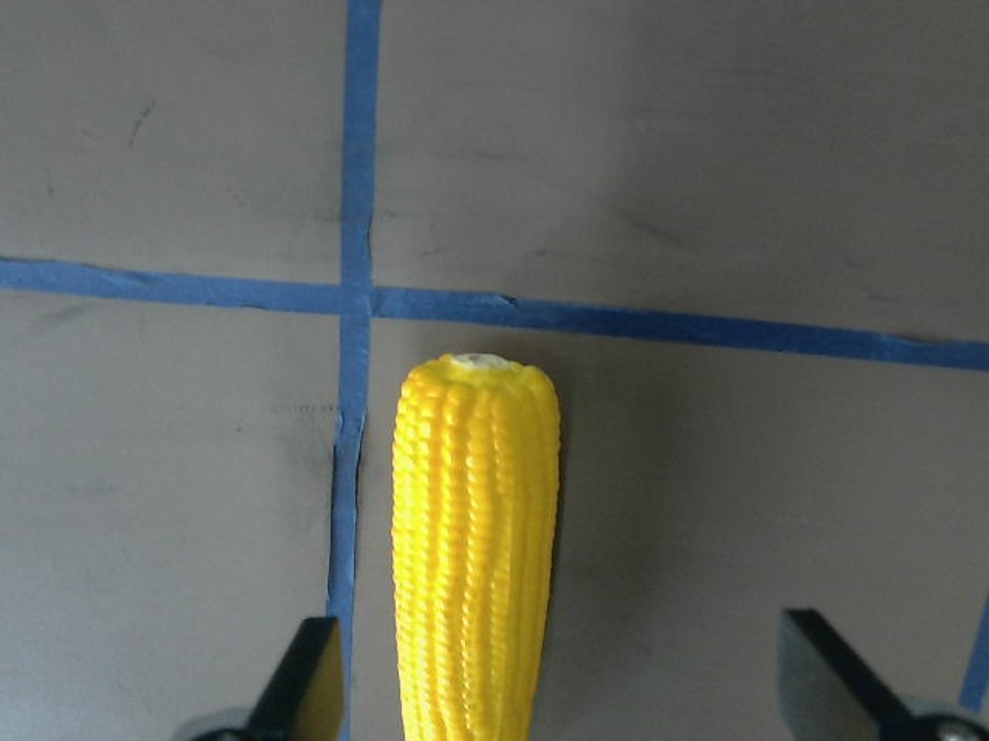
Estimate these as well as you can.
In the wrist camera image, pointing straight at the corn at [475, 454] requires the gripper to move up.
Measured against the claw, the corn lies left.
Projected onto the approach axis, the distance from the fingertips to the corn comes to five centimetres.
